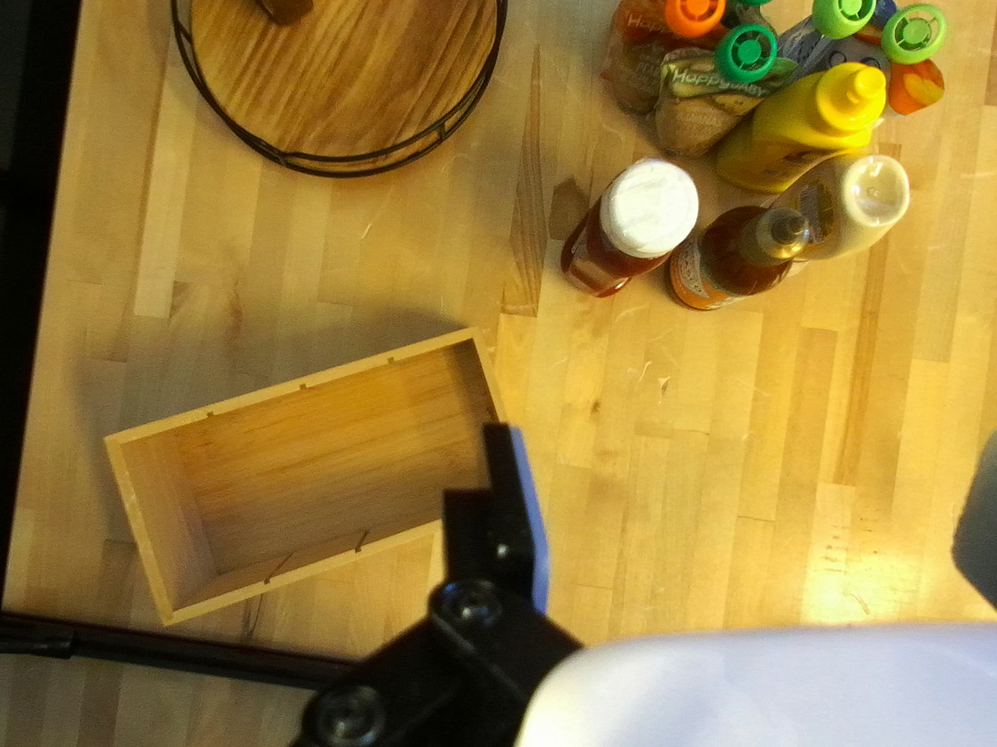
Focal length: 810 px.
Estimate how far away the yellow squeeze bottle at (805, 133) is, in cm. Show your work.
Real span ≈ 5.3 cm
Endpoints: (782, 89), (820, 160)
Span in pixels = √((820 − 782)² + (160 − 89)²) = 81 px
Distance from the camera = focal length × real span / span in pixels = 810 × 5.3 / 81 = 53.0 cm
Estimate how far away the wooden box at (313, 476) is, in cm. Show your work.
Real span ≈ 27.0 cm
Endpoints: (133, 532), (499, 419)
Span in pixels = √((499 − 133)² + (532 − 419)²) = 383 px
Distance from the camera = focal length × real span / span in pixels = 810 × 27.0 / 383 = 57.1 cm
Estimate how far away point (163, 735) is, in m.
0.62
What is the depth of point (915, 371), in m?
0.61
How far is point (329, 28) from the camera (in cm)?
59.8
